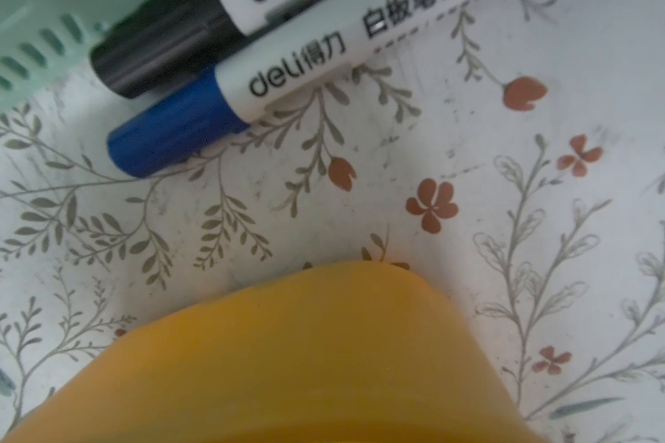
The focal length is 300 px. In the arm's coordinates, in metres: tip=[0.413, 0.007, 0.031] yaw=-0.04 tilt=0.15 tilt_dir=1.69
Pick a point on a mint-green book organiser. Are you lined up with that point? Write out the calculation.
Mint-green book organiser: pixel (27, 6)
Where the gripper would land: (355, 330)
Error right in the picture ≈ -0.067 m
Error up in the picture ≈ 0.094 m
Picture right, in the arm's axes = (cos(yaw), sin(yaw)) = (cos(-0.04), sin(-0.04)) = (0.999, -0.040)
Picture up, in the arm's axes = (-sin(yaw), cos(yaw)) = (0.040, 0.999)
Move = error right × picture right + error up × picture up = -0.067 × (0.999, -0.040) + 0.094 × (0.040, 0.999) = (-0.063, 0.097) m
Target = tip + move = (0.413, 0.007) + (-0.063, 0.097) = (0.350, 0.104) m
Distance to move = √((-0.063)² + 0.097²) = 0.116 m
Lined up (within 0.02 m)? 0.116 ≥ 0.02, so no
